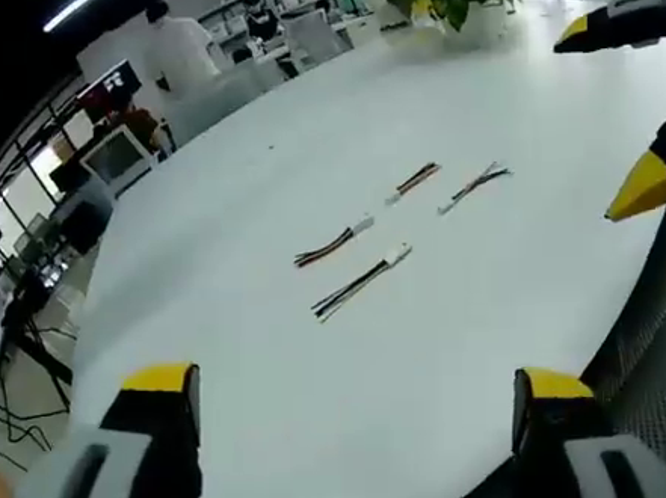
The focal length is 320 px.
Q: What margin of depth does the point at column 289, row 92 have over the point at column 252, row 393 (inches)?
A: 27.2
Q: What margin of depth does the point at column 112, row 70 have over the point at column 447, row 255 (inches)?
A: 76.5
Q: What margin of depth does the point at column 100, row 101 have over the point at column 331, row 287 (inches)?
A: 76.3
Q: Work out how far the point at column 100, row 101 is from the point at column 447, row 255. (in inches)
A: 133.1
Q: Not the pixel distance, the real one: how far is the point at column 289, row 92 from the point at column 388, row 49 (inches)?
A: 14.6
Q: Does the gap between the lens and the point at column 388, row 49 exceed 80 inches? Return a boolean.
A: false
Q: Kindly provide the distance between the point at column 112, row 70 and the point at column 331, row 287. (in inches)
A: 133.9
